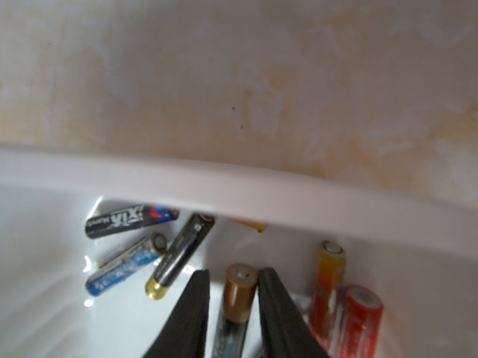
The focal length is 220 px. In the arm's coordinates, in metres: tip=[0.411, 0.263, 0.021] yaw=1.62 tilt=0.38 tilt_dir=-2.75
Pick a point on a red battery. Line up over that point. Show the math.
Red battery: at (363, 306)
Where the gripper would land: (232, 286)
Error right in the image ≈ 0.049 m
Error up in the image ≈ 0.003 m
Image right, in the arm's axes = (cos(yaw), sin(yaw)) = (cos(1.62), sin(1.62)) = (-0.049, 0.999)
Image up, in the arm's axes = (-sin(yaw), cos(yaw)) = (-0.999, -0.049)
Move = error right * image right + error up * image up = 0.049 * (-0.049, 0.999) + 0.003 * (-0.999, -0.049) = (-0.005, 0.049) m
Goal = tip + move = (0.411, 0.263) + (-0.005, 0.049) = (0.406, 0.312) m
Length of the move = sqrt((-0.005)^2 + 0.049^2) = 0.049 m
Already lined up (within 0.02 m)? 0.049 >= 0.02, so no
